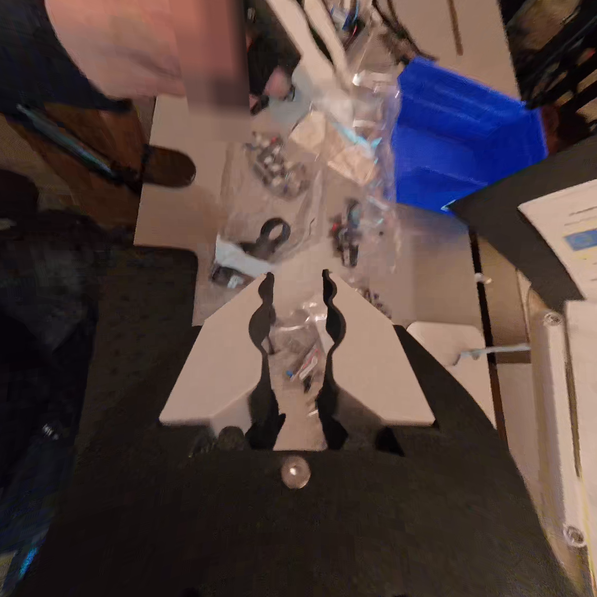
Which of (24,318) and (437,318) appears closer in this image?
(24,318)

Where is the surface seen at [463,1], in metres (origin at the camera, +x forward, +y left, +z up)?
(0.628, -0.415, 0.745)

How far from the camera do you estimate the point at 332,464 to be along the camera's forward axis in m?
0.051

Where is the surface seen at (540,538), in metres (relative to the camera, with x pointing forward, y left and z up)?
(0.045, -0.043, -0.043)

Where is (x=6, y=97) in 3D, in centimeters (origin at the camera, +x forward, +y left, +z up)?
(23.7, 27.6, 19.0)

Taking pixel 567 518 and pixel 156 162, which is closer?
pixel 567 518

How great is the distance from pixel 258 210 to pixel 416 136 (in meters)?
0.502

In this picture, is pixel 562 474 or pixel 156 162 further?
pixel 156 162

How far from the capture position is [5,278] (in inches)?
13.60

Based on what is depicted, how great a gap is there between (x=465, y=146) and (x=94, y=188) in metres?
0.907

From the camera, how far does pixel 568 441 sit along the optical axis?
22.9 cm

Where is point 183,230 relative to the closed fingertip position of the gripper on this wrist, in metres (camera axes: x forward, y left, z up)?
(0.197, 0.161, 0.080)

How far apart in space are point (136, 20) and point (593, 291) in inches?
18.33

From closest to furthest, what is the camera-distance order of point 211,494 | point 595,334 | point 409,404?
point 211,494, point 409,404, point 595,334

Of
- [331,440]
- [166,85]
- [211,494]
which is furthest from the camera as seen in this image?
[331,440]

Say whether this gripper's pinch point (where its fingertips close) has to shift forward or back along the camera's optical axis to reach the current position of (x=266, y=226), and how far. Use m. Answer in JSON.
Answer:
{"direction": "forward", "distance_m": 0.133}

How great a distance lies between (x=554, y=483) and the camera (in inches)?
9.08

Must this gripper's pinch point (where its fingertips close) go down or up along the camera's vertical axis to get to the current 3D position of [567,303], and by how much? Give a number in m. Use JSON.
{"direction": "down", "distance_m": 0.020}

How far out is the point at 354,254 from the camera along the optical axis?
398 millimetres

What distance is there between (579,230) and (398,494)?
1.338 feet

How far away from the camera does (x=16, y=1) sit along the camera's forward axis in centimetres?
17.3

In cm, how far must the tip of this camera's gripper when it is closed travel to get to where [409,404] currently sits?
10.0

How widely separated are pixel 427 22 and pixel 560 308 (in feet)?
2.300

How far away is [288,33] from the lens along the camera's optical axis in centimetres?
15.4

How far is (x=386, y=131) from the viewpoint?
0.170 m

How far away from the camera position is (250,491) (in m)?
0.047

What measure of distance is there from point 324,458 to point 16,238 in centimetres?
54.9
